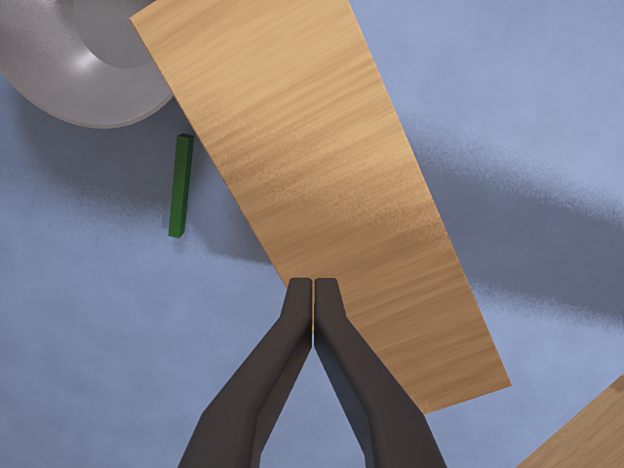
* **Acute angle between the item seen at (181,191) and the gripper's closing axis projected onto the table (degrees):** 78
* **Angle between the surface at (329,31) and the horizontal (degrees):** 0
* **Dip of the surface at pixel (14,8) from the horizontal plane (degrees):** 53
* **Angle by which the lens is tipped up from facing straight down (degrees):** 21
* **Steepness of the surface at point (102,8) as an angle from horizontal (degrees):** 0
